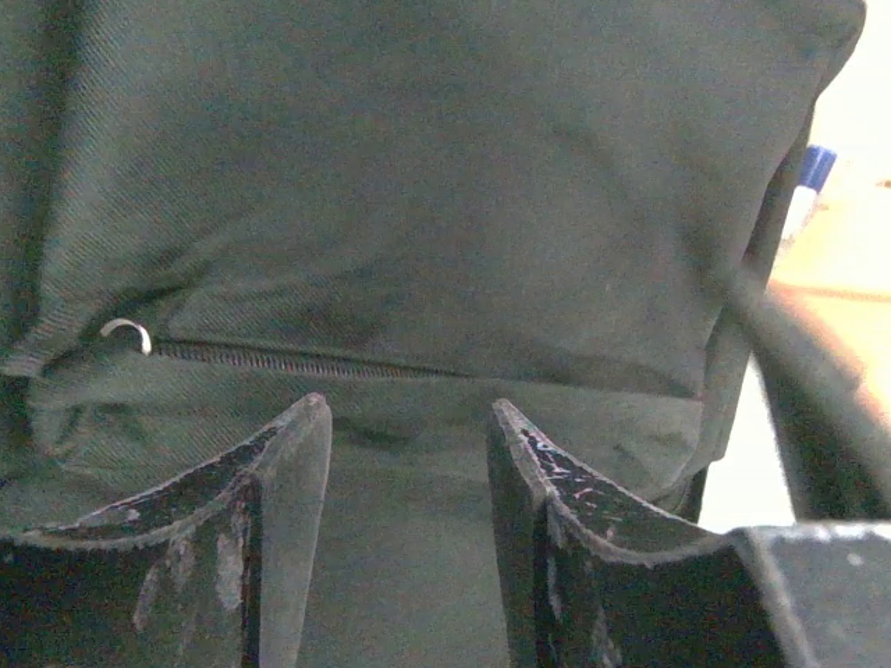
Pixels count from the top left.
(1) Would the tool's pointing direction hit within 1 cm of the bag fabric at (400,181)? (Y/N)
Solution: N
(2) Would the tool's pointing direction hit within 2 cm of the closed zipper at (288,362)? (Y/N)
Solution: N
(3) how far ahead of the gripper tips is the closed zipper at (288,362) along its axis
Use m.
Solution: 0.014 m
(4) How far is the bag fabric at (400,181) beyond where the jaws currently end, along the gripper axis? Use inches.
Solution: 2.5 in
